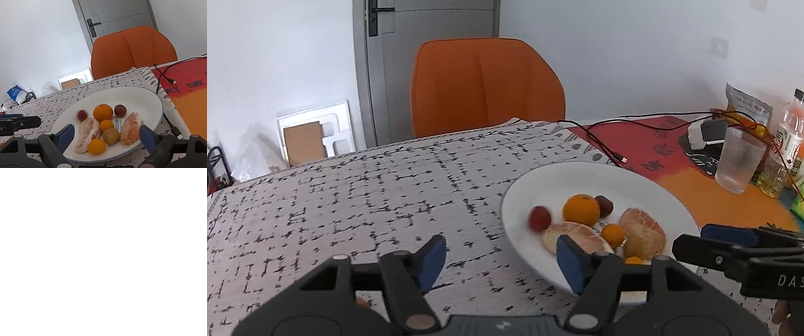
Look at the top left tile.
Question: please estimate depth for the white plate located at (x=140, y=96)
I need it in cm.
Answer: 27.3 cm from the camera.

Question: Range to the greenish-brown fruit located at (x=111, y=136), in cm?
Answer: Approximately 20.2 cm.

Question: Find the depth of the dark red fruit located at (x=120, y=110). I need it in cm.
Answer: Its depth is about 26.4 cm.

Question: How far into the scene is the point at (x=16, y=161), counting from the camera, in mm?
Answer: The camera is 51 mm from the point at (x=16, y=161).

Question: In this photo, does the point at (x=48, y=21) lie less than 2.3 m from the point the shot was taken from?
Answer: Yes.

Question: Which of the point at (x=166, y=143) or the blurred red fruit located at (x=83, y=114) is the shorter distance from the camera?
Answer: The nearer one is the point at (x=166, y=143).

